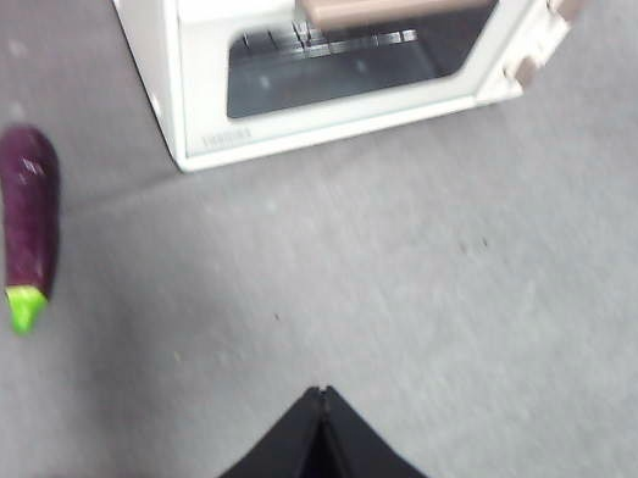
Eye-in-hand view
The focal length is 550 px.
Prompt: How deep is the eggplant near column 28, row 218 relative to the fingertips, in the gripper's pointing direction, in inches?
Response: about 12.4 in

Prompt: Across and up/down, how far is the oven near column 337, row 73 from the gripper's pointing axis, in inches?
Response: 0.5 in right; 3.2 in up

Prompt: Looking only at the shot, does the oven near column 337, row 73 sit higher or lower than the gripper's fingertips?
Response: higher

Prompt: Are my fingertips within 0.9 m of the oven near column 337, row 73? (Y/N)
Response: Y

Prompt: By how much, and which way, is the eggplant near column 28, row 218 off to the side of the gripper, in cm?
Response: 22.4 cm left

